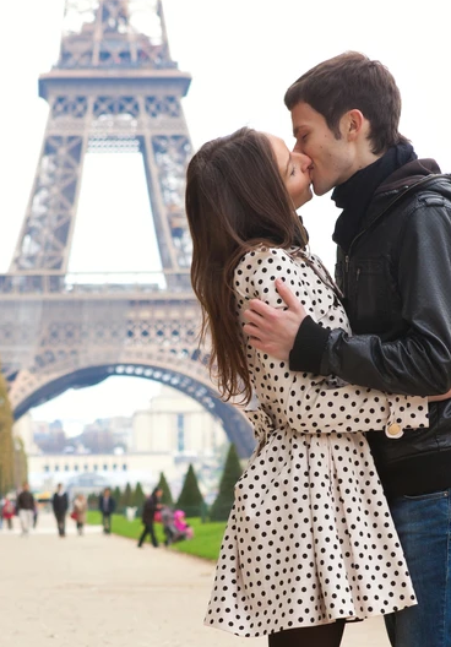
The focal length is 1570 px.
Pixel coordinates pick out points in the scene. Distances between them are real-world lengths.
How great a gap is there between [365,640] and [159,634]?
1553 mm

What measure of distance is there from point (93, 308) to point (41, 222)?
16.2 feet

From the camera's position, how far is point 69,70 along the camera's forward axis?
8014 cm

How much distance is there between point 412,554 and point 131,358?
245 feet

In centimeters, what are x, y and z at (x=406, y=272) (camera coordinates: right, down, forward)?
(38, -11, 334)

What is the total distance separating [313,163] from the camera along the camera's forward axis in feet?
11.7

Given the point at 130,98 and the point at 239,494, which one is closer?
the point at 239,494

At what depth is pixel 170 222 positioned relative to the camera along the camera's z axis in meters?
78.0

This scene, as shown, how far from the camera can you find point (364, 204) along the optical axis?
3526mm

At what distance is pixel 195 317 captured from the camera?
256 ft

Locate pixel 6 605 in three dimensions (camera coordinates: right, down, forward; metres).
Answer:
(-2.03, 2.62, 14.43)

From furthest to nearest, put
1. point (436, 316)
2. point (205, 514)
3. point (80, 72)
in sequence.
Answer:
1. point (80, 72)
2. point (205, 514)
3. point (436, 316)

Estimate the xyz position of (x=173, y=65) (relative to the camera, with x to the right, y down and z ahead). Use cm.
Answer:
(-263, -1295, 8012)

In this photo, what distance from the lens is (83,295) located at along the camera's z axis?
7840 cm

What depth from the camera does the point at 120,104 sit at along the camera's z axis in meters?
80.4

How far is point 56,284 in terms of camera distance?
255 ft

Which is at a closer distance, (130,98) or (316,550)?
(316,550)

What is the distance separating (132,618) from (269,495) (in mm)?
9968

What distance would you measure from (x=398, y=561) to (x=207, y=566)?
2049cm

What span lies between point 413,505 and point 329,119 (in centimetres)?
87

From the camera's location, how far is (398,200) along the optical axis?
3.42m

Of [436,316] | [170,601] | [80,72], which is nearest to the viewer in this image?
[436,316]
